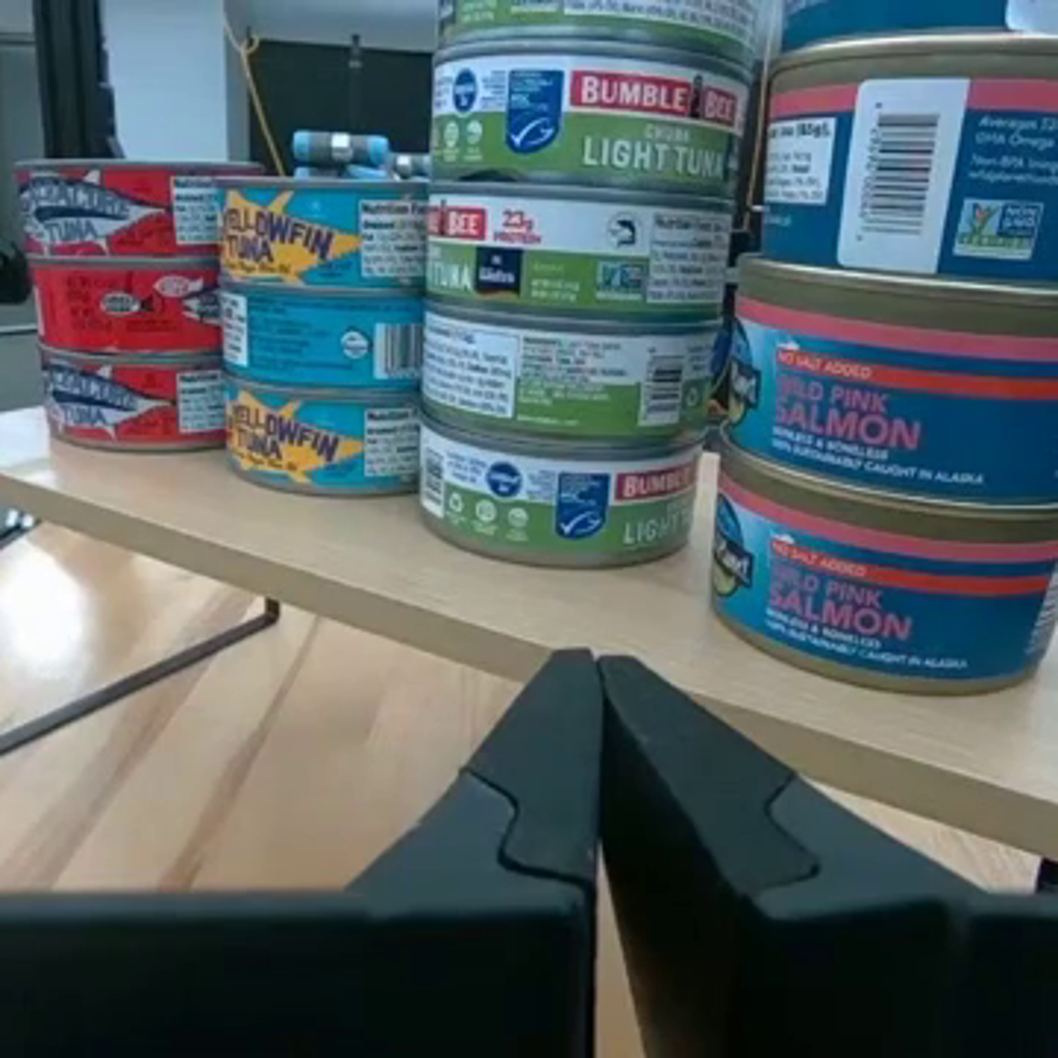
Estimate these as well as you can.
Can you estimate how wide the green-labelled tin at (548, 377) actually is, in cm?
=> 2.9 cm
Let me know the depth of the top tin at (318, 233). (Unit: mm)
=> 275 mm
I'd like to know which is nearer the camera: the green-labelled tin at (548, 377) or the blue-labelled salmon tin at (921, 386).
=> the blue-labelled salmon tin
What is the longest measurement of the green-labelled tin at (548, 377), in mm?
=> 78 mm
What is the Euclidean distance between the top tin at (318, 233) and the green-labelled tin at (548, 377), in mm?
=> 89 mm
